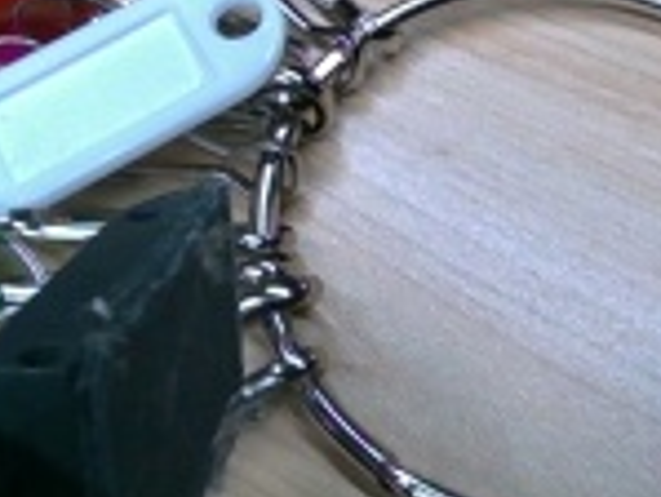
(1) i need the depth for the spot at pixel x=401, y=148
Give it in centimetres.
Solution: 13.9
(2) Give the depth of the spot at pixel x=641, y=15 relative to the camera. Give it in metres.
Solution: 0.145
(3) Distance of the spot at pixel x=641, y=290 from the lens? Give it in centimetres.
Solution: 12.4
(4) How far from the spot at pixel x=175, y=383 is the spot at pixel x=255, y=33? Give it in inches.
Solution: 2.5
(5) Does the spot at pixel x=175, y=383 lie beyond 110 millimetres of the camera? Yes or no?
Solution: no
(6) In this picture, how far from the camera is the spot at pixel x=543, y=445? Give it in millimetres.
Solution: 117
